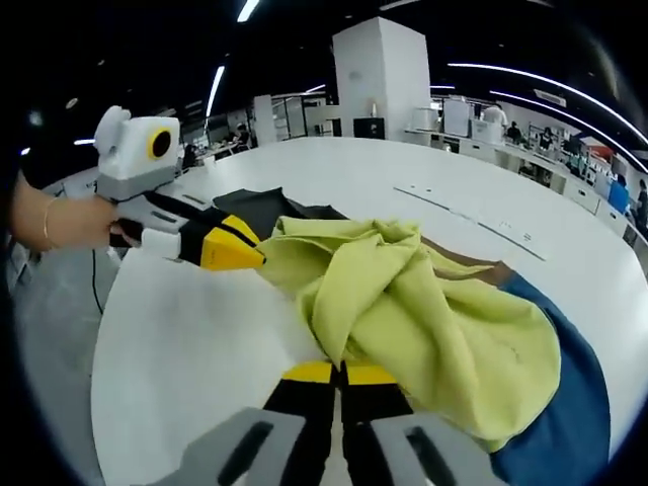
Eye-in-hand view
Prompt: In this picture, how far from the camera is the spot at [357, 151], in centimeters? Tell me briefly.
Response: The depth is 74.7 centimeters.

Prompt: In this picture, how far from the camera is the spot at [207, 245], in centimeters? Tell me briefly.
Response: The depth is 12.6 centimeters.

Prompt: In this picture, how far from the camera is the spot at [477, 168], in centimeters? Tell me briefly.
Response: The depth is 53.5 centimeters.

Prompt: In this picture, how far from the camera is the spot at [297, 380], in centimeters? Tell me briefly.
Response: The depth is 8.4 centimeters.

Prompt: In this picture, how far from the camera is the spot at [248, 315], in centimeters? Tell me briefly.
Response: The depth is 16.8 centimeters.

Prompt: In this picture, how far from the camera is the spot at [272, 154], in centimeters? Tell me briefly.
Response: The depth is 92.2 centimeters.

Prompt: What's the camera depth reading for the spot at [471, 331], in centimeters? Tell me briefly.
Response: That's 12.8 centimeters.

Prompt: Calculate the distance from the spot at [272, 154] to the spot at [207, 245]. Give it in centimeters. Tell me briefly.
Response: I'd say 96.8 centimeters.

